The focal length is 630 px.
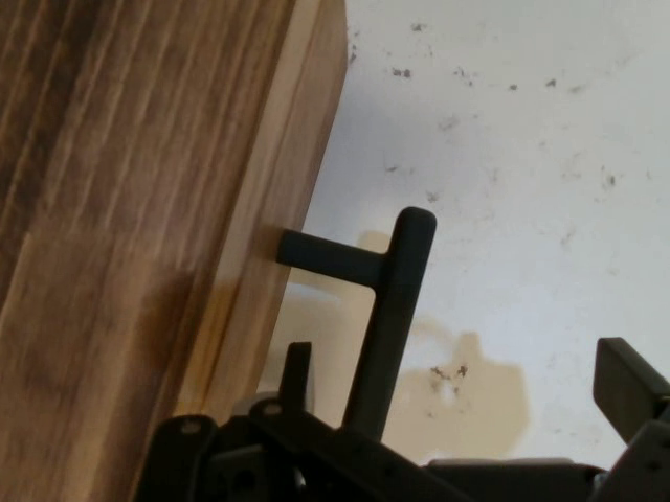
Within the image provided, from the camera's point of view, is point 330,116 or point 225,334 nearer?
point 225,334

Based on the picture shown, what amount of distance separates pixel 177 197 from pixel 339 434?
0.292 feet

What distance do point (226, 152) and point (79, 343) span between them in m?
0.065

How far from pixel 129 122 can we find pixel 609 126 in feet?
0.763

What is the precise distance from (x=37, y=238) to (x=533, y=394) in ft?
0.735

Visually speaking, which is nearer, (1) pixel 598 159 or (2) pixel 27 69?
(2) pixel 27 69

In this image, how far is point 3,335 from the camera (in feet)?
0.564

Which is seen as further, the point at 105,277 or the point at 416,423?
the point at 416,423

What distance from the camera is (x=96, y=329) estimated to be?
0.561 ft

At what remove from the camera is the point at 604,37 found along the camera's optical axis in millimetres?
315

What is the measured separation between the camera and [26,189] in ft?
0.578

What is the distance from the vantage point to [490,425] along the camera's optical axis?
29.7 centimetres

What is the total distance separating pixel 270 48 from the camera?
0.186 meters

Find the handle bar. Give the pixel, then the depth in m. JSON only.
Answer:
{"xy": [393, 325], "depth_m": 0.234}

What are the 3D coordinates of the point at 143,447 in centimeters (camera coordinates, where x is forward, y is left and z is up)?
(16.9, 5.1, -5.2)

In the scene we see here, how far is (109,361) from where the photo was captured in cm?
17.0

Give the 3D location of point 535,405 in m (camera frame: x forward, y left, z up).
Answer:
(0.297, -0.093, -0.072)

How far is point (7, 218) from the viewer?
0.176 m
